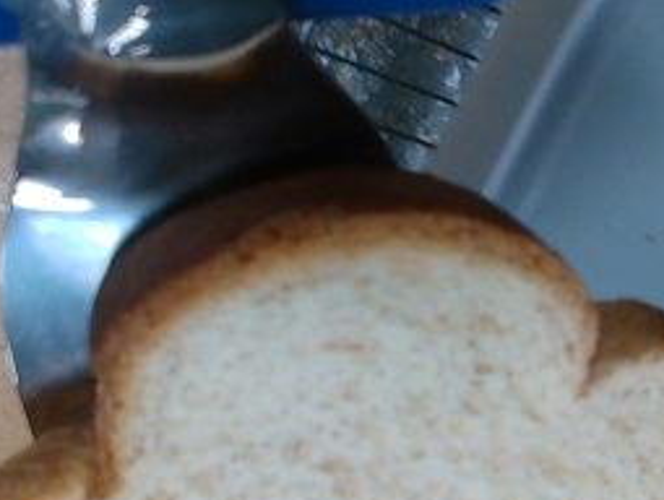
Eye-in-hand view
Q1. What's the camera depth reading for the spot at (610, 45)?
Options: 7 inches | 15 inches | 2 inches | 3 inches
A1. 7 inches

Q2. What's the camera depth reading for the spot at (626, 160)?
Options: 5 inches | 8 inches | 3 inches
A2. 8 inches

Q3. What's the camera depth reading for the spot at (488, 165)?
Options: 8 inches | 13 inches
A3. 8 inches

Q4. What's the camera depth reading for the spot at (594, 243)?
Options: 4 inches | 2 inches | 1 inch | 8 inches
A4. 8 inches

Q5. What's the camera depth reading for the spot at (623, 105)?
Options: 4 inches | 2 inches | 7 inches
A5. 7 inches

